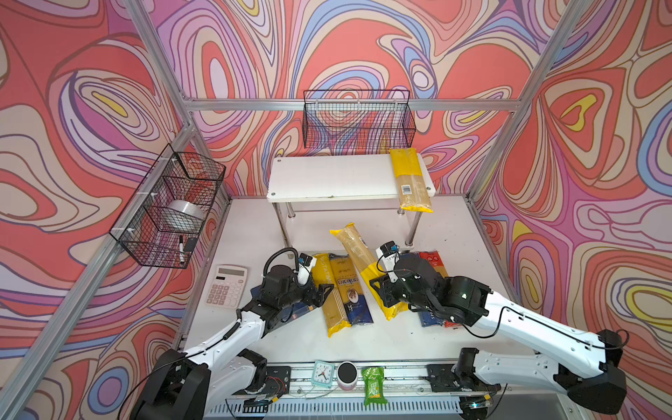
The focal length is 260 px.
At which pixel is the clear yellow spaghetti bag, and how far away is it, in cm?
(413, 191), 72.7 cm
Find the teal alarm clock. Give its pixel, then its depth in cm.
(322, 371), 74.3 cm
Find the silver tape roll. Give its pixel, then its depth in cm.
(181, 206), 75.2 cm
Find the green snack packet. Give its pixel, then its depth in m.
(374, 377), 0.743 m
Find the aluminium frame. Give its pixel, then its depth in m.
(63, 319), 0.495 m
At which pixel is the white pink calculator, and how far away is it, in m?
(226, 291), 0.904 m
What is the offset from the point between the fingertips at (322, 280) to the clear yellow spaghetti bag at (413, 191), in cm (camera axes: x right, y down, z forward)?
26.6, -27.7, -12.0
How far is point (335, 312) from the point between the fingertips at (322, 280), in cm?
11.9
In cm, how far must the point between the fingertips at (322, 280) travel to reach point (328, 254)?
17.1
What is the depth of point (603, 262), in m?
0.65
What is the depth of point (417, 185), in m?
0.74
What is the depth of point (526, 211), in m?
0.91
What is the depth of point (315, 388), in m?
0.74
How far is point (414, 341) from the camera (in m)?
0.83
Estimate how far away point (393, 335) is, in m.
0.84
